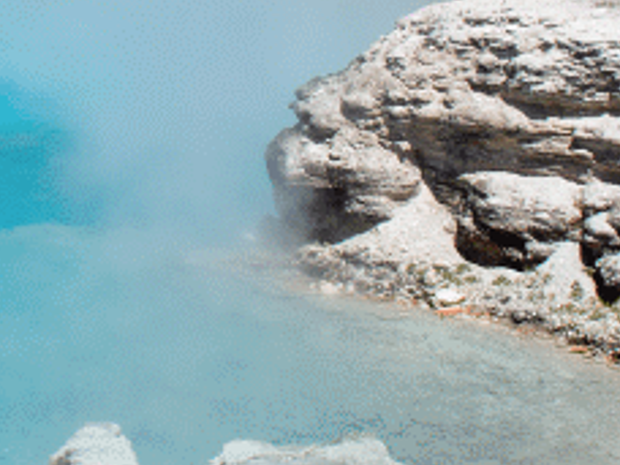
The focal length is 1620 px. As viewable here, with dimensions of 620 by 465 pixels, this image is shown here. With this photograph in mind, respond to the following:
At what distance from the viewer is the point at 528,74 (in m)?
12.9

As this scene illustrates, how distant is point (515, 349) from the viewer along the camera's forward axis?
39.2ft

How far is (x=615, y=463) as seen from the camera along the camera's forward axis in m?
9.60

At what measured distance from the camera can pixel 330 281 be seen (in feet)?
44.8

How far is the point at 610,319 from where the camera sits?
12.2 metres

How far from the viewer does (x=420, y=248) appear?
44.7 ft

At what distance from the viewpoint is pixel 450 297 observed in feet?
42.7

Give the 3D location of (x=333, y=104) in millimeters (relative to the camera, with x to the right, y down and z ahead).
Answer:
(149, -1076, 14144)

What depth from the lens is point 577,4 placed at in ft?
43.4

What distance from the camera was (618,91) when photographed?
12.7 metres
